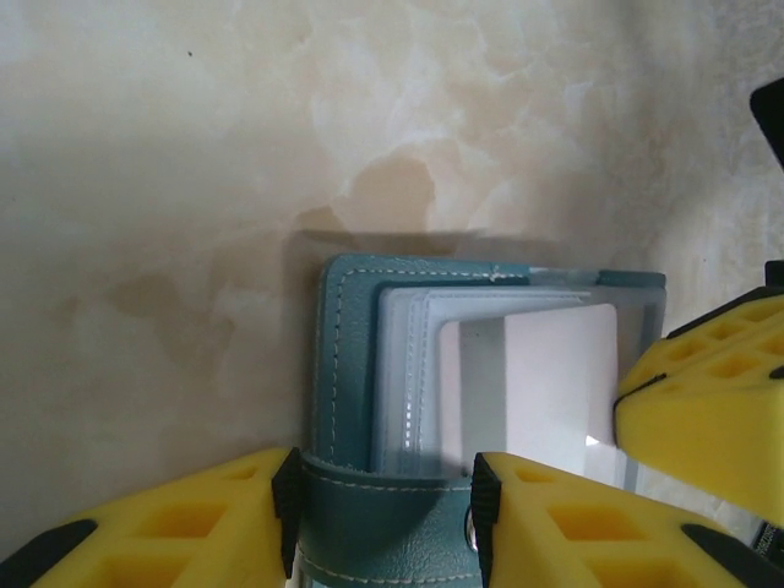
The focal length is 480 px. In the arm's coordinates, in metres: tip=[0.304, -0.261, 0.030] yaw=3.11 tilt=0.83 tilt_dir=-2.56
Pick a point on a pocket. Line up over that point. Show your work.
Pocket: pixel (410, 380)
Where the gripper would land: (388, 474)
Offset right in the image ~ 0.008 m
Offset up in the image ~ 0.017 m
Image right, in the arm's axes = (cos(yaw), sin(yaw)) = (cos(3.11), sin(3.11)) = (-1.000, 0.032)
Image up, in the arm's axes = (-sin(yaw), cos(yaw)) = (-0.032, -1.000)
Move = offset right * image right + offset up * image up = 0.008 * (-1.000, 0.032) + 0.017 * (-0.032, -1.000) = (-0.009, -0.017) m
Target = tip + move = (0.304, -0.261) + (-0.009, -0.017) = (0.295, -0.278) m
Length of the move = sqrt((-0.009)**2 + (-0.017)**2) = 0.019 m
Lined up already (within 0.02 m)? 0.019 < 0.02, so yes
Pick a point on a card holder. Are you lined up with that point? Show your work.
Card holder: pixel (348, 368)
Where the gripper would land: (388, 474)
Offset right in the image ~ -0.005 m
Offset up in the image ~ 0.021 m
Image right, in the arm's axes = (cos(yaw), sin(yaw)) = (cos(3.11), sin(3.11)) = (-1.000, 0.032)
Image up, in the arm's axes = (-sin(yaw), cos(yaw)) = (-0.032, -1.000)
Move = offset right * image right + offset up * image up = -0.005 * (-1.000, 0.032) + 0.021 * (-0.032, -1.000) = (0.004, -0.021) m
Target = tip + move = (0.304, -0.261) + (0.004, -0.021) = (0.308, -0.282) m
Length of the move = sqrt(0.004**2 + (-0.021)**2) = 0.021 m
Lined up (within 0.02 m)? 0.021 >= 0.02, so no
